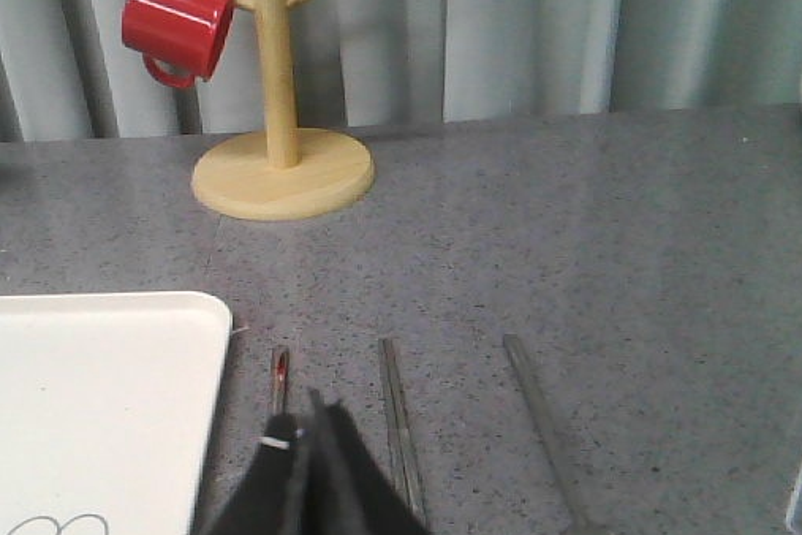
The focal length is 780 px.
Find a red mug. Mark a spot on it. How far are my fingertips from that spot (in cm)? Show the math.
Where the fingertips would meet: at (317, 472), depth ≈ 11.7 cm
Red mug: at (177, 11), depth ≈ 54.8 cm
Ahead = object depth - fingertip depth = 54.8 - 11.7 = 43.1 cm
Right of the fingertips ≈ -8.7 cm
Down from the fingertips ≈ -20.5 cm
Distance = √(ahead² + right² + down²) = √(43.1² + (-8.7)² + (-20.5)²) = 48.5 cm
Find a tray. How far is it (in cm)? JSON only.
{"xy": [2, 450], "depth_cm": 39.7}
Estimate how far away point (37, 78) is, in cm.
71.4
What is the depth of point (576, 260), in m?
0.508
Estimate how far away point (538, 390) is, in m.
0.404
